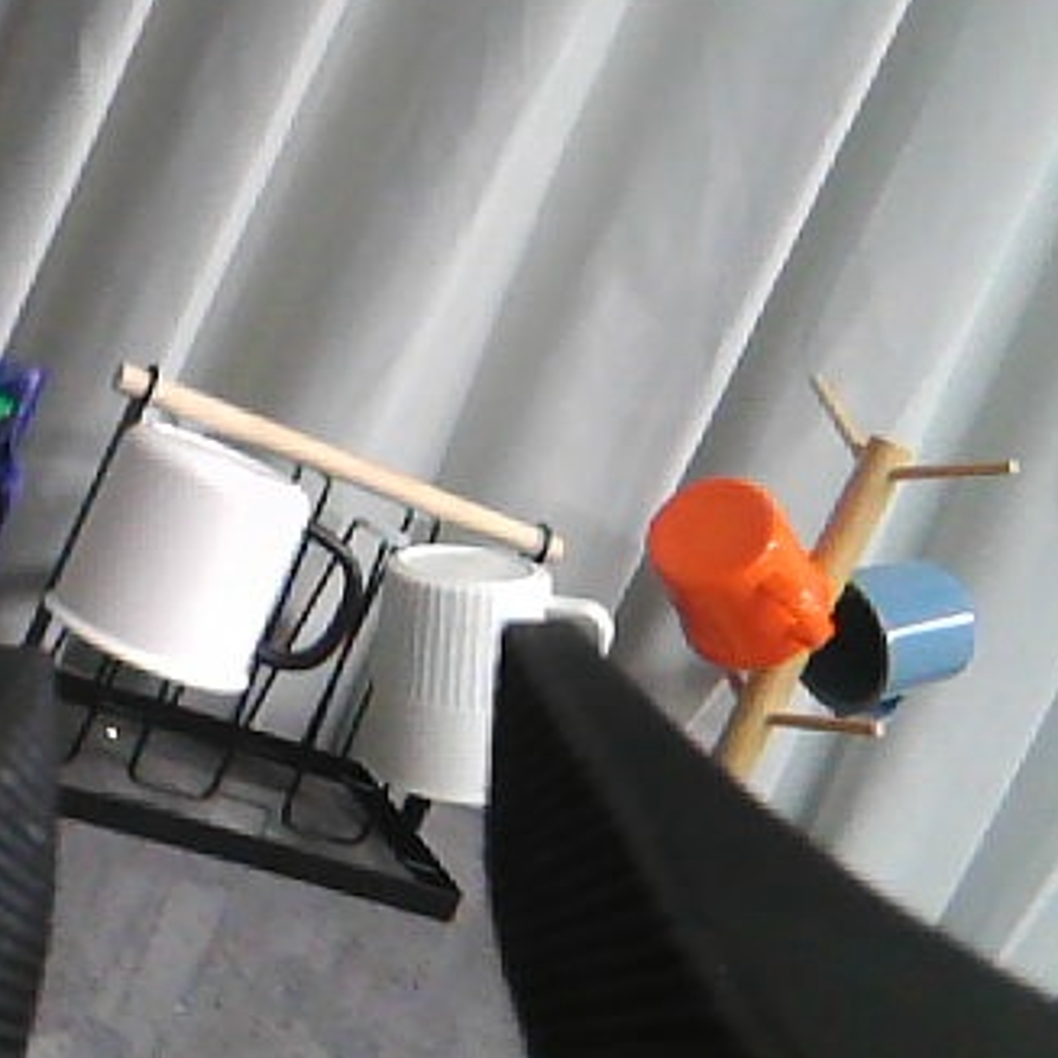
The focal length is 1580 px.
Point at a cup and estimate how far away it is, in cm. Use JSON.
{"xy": [448, 596], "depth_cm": 69.6}
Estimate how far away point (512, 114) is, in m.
0.844
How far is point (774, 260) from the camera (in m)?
0.881
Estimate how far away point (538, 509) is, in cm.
88.2
